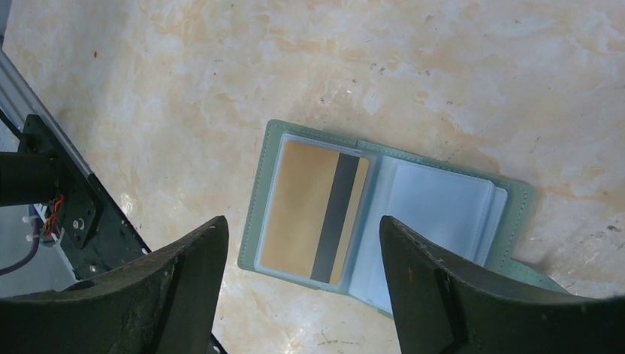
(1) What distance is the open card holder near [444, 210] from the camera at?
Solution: 180 mm.
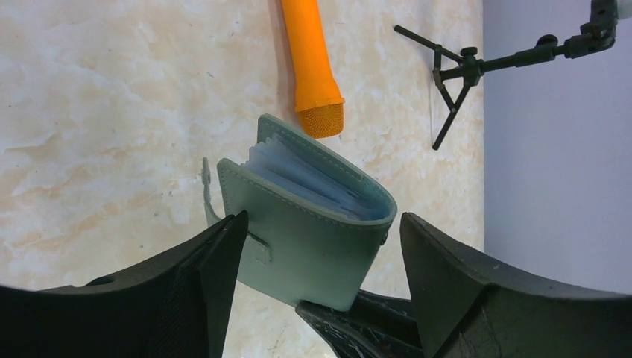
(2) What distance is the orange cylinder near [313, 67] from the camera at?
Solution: 300 mm.
